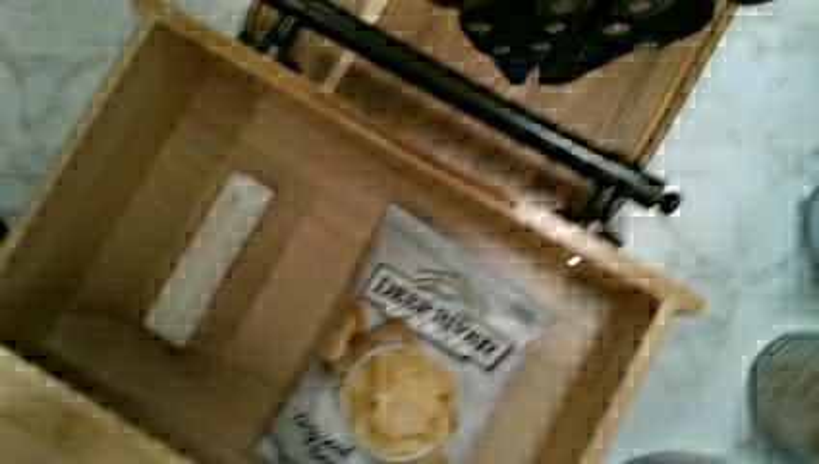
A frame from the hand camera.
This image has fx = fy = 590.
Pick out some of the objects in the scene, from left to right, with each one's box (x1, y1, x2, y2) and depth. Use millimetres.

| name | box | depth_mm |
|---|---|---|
| wooden drawer | [0, 0, 703, 464] | 430 |
| white rectangular block | [145, 172, 274, 346] | 386 |
| chip bag | [257, 207, 554, 464] | 373 |
| round metal container | [748, 333, 819, 462] | 396 |

